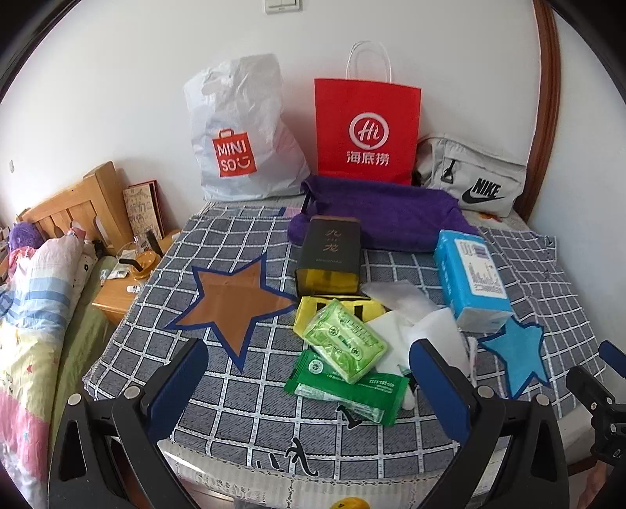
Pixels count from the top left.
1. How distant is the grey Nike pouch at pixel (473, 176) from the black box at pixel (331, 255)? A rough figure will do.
about 454 mm
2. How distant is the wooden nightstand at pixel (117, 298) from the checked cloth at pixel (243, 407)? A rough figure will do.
about 607 mm
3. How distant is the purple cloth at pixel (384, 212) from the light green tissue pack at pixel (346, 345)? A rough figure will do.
about 346 mm
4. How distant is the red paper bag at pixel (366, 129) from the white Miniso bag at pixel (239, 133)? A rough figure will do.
about 264 mm
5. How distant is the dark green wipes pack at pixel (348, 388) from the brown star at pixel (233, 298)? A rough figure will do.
about 199 mm
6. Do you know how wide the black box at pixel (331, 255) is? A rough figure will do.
about 78 mm
